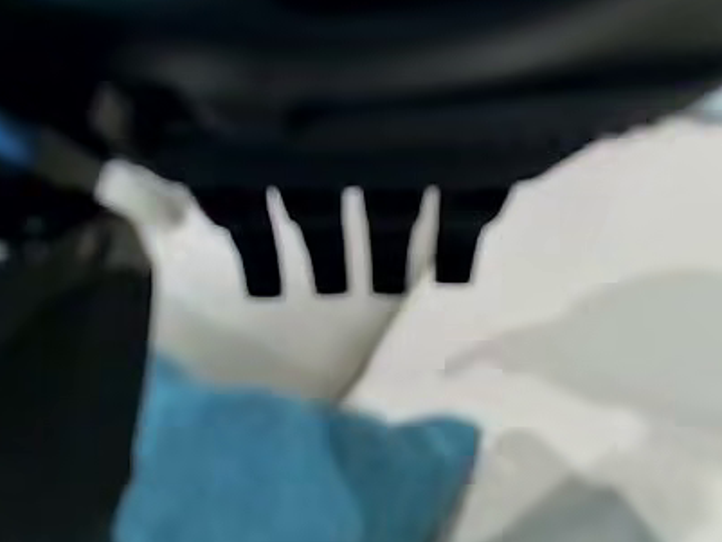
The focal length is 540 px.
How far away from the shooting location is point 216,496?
0.587 ft

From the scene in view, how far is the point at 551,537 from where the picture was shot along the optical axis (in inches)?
8.13

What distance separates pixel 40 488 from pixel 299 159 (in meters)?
0.056

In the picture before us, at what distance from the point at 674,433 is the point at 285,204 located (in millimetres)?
188

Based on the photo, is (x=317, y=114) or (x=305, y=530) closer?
(x=317, y=114)

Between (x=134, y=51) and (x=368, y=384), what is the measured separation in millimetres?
312

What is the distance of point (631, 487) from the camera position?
200 mm

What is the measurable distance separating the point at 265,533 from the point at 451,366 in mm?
159

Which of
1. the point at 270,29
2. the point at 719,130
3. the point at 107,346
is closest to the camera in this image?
the point at 270,29

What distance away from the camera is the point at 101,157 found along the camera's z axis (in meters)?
0.067

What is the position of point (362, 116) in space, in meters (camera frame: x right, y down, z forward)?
(0.000, -0.017, 0.061)

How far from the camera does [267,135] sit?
0.215 feet

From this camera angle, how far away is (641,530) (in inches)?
7.36

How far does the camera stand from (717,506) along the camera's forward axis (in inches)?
6.94

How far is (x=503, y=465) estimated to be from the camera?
0.242 meters

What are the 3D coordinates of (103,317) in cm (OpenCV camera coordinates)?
(-3.4, 0.6, 7.3)

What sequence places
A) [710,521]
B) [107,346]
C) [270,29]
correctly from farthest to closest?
[710,521], [107,346], [270,29]

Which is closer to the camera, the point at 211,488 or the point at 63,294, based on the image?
the point at 63,294

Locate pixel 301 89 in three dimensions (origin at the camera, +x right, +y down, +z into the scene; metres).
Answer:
(-0.006, -0.018, 0.057)

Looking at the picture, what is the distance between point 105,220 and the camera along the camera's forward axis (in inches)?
2.71

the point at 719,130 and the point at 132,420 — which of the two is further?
the point at 719,130

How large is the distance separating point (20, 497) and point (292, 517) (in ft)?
0.411
